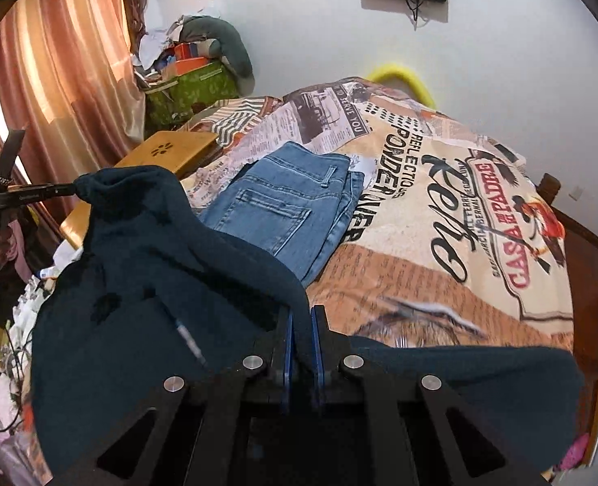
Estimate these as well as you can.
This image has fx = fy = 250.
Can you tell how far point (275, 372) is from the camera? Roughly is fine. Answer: 7 cm
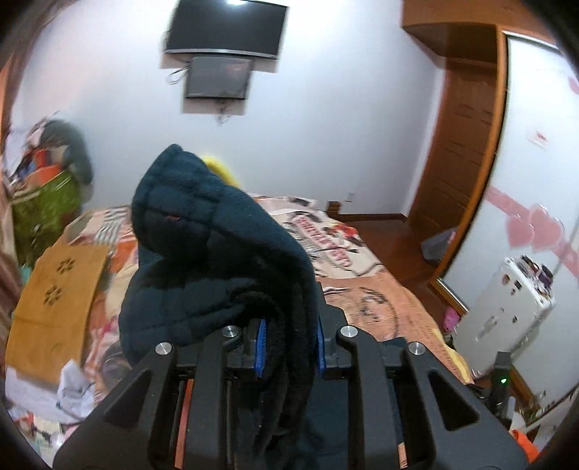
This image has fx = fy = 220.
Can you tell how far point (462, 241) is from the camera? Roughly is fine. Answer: 116 cm
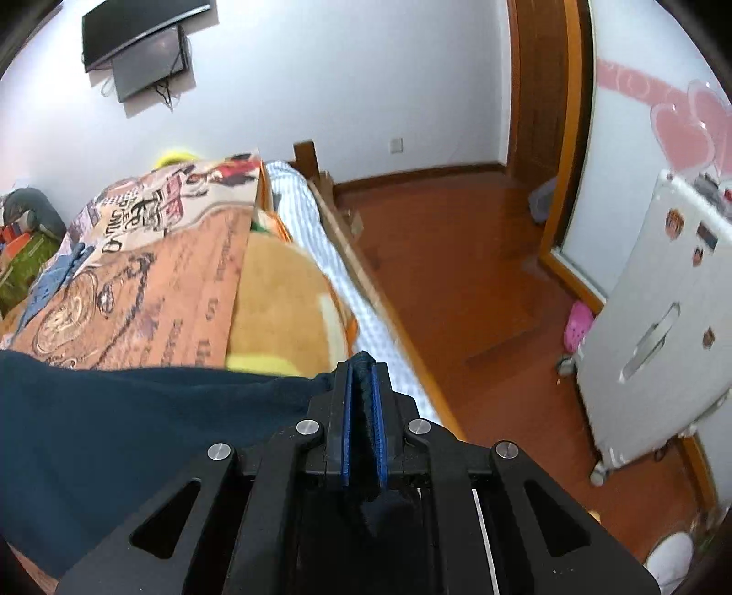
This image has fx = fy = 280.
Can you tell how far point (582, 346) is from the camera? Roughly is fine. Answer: 57 cm
